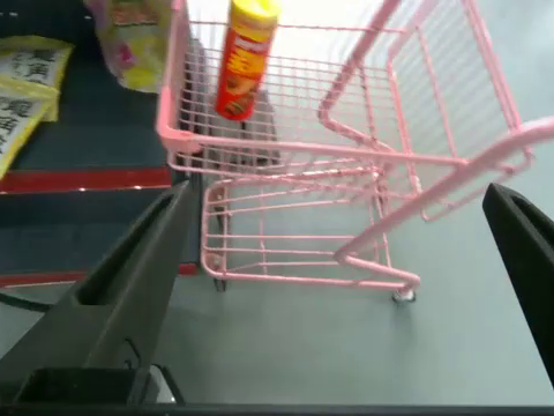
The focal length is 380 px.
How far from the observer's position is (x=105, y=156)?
26.91 inches

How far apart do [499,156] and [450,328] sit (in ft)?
2.994

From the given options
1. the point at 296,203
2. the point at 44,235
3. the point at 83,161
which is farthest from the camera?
the point at 296,203

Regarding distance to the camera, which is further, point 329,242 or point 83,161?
point 329,242

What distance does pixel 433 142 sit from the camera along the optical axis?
146.2cm

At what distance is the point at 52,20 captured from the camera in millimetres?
732

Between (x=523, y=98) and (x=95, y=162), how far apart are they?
1.813m

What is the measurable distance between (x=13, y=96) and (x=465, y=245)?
1278 millimetres

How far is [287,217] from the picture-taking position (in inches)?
48.66

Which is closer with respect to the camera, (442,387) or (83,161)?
(83,161)

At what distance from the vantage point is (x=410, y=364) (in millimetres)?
1099

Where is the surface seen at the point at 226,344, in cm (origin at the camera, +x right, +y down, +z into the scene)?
(-13.7, 38.0, 106.5)

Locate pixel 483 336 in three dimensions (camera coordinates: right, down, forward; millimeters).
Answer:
(653, 409, 1150)

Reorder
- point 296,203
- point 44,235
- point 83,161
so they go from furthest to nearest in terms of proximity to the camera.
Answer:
point 296,203, point 44,235, point 83,161

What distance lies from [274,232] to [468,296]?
0.667 meters

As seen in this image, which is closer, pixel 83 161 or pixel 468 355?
pixel 83 161

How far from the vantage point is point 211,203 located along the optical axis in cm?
108.4

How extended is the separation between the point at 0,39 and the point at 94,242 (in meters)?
0.488

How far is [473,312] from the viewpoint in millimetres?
1175

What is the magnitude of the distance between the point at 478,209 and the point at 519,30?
1.224 meters

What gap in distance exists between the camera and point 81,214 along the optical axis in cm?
104.7

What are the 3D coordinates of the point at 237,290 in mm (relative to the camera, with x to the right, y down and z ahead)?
(-114, 242, 1121)

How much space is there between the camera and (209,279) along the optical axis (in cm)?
112.2
